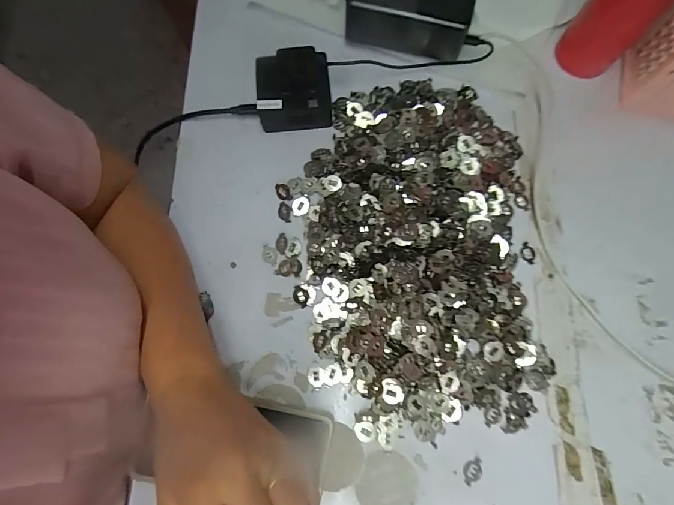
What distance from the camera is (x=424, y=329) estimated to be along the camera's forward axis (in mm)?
314

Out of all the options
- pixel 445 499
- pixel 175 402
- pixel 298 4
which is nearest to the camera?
pixel 175 402

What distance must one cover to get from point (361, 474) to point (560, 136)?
403mm

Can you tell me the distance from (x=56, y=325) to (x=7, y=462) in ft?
0.24

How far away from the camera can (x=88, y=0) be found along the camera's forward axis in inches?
52.44

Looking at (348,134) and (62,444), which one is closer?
(62,444)

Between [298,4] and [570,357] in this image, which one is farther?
[298,4]

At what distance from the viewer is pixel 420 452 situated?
319 mm

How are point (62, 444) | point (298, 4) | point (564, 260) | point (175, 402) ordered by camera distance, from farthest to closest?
point (298, 4)
point (564, 260)
point (175, 402)
point (62, 444)

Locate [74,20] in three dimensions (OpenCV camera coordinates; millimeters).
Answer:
(-1022, -903, 1386)

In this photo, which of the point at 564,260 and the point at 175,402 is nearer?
the point at 175,402

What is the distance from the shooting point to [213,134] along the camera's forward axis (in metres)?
0.40

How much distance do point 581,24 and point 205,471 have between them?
1.781ft

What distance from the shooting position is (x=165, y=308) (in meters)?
0.29

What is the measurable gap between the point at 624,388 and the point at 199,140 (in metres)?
0.49

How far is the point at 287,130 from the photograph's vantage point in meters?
0.39

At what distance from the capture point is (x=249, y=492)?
218 mm

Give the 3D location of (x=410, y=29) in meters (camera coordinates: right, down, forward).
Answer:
(0.078, -0.237, 0.378)

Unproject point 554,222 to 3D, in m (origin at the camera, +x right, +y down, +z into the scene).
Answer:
(0.226, -0.031, 0.370)

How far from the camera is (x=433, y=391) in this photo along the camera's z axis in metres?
0.33

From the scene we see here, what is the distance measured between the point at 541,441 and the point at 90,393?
36.4 cm

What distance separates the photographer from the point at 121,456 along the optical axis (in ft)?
0.93

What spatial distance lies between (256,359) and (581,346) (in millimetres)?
310
